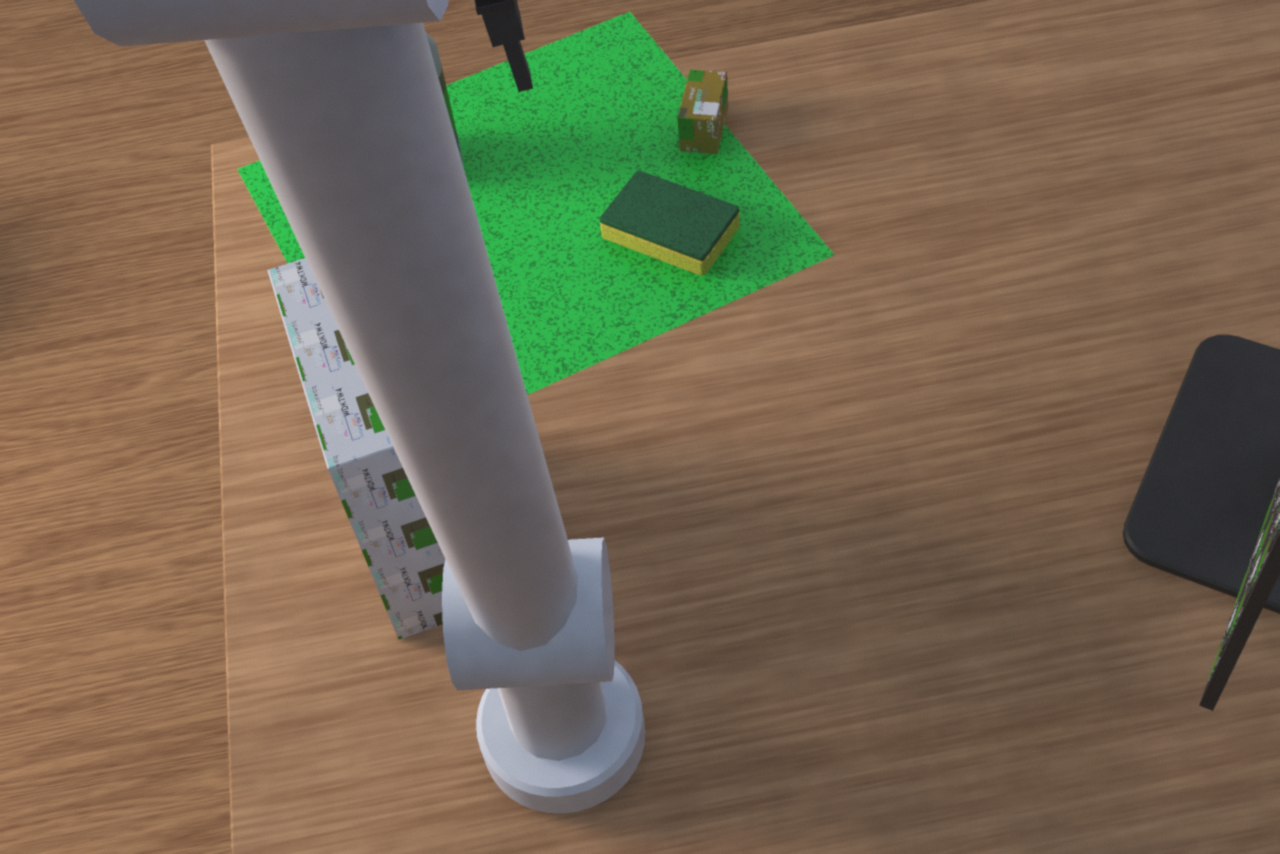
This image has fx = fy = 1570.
Could you check which is nearer to the camera, point x=100, y=279 or point x=410, y=597?
Answer:
point x=410, y=597
what is distance of the sponge seen at x=670, y=222 to the camera
In m, please. Just the number.
Answer:
1.28
I wonder if point x=181, y=453 is further away from the camera than the box seen at x=703, y=111.
Answer:
yes
